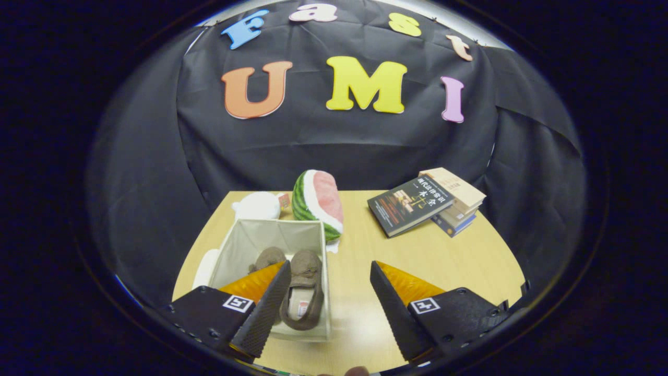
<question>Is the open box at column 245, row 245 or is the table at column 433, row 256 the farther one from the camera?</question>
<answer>the table</answer>
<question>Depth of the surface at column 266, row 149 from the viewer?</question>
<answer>approx. 690 mm</answer>
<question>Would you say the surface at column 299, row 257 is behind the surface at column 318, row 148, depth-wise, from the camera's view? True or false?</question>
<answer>false</answer>
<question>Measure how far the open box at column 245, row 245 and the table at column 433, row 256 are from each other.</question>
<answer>approx. 513 mm</answer>
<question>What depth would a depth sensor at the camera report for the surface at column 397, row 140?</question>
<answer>approx. 736 mm</answer>
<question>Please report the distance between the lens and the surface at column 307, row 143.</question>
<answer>approx. 707 mm</answer>
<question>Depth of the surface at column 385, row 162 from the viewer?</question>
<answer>approx. 792 mm</answer>
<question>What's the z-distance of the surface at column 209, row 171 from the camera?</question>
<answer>approx. 671 mm</answer>
